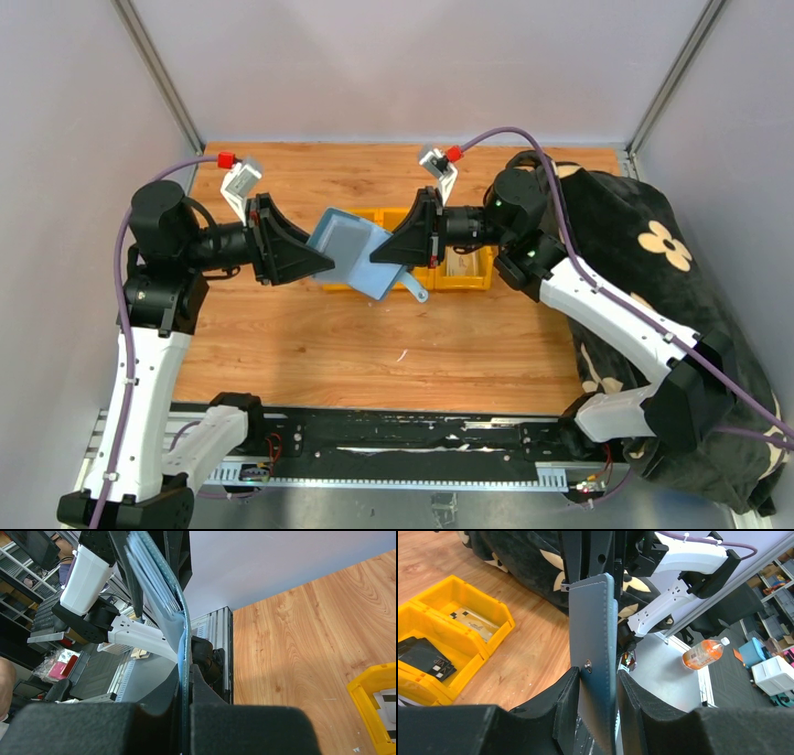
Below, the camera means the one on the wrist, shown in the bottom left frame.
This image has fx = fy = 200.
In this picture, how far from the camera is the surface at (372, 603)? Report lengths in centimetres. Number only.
47.3
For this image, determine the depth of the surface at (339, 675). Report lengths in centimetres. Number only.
41.8
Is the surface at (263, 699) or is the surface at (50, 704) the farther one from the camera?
surface at (263, 699)
